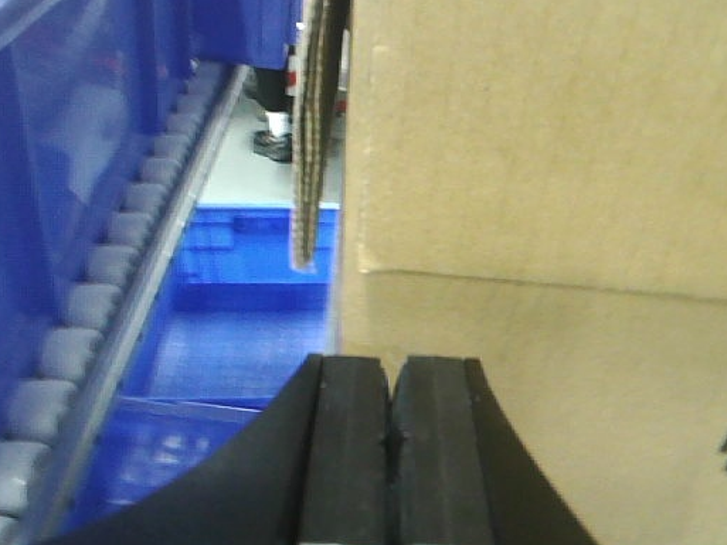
Input: Tell me the depth offset from the box at (x=590, y=228) to the point at (x=269, y=33). Answer in centimetres.
Output: 45.4 cm
Input: Tell me the depth offset from the point at (x=668, y=14) to the point at (x=656, y=237). Answer in centimetres.
Output: 3.1 cm
Input: Tell me the depth offset from the point at (x=343, y=222) to the point at (x=627, y=473). Answer in centimetres.
Output: 6.1 cm
Input: Tell me the depth offset from the point at (x=369, y=394) to the point at (x=724, y=14). Answer in centimetres.
Output: 4.2 cm
Input: Roughly how far is the box at (x=590, y=228) from the point at (x=724, y=14) in the actual scene in centimetres?
Output: 5.4 cm
